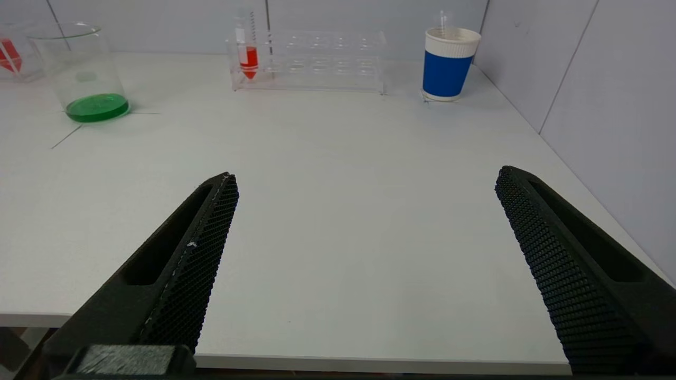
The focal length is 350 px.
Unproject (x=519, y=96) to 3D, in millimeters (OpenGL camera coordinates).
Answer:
(265, 145, -505)

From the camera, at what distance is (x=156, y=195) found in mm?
334

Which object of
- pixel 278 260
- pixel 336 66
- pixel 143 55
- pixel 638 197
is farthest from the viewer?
pixel 143 55

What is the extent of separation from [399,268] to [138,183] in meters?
0.271

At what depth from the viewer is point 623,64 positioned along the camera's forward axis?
0.320 metres

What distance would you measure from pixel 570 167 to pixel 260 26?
1.845 ft

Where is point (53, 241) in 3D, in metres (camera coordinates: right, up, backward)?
(-0.239, -0.039, -0.283)

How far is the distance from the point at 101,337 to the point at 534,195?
11.6 cm

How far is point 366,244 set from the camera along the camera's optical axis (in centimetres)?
29.2

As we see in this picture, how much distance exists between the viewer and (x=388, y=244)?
29.3 cm

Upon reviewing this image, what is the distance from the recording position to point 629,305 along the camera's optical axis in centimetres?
7.1

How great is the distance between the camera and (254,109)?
0.485m

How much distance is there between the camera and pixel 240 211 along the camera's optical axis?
1.046ft

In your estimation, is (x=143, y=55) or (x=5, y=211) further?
(x=143, y=55)

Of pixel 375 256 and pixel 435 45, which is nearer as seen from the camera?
pixel 375 256

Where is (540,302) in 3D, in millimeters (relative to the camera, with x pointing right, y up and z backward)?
(147, -79, -252)

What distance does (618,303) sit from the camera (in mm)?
71

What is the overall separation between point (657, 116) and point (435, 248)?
0.216 meters

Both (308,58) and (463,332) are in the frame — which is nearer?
(463,332)

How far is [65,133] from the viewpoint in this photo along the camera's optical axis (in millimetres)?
421

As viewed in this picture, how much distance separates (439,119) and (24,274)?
0.468 m

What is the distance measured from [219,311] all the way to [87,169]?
25.0 centimetres

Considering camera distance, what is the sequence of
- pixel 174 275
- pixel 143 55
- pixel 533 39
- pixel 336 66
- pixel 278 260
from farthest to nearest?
pixel 143 55, pixel 336 66, pixel 533 39, pixel 278 260, pixel 174 275
